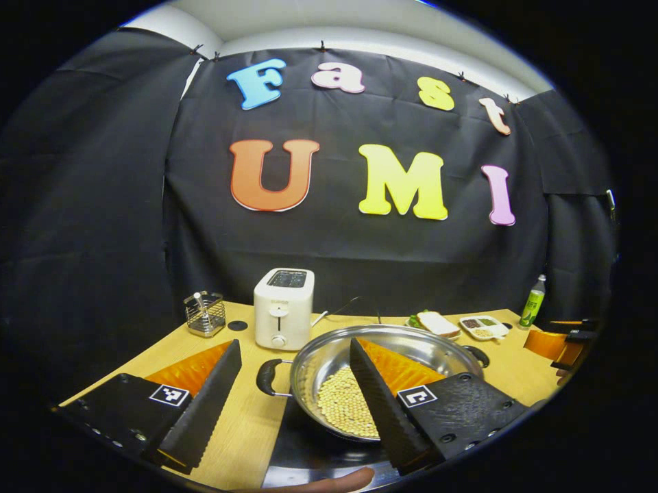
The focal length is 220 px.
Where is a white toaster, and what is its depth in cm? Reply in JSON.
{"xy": [284, 289], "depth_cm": 43.7}
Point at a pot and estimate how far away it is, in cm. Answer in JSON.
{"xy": [393, 337], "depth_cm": 36.0}
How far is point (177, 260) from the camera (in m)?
0.733
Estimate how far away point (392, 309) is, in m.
0.749
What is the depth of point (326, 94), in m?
0.682
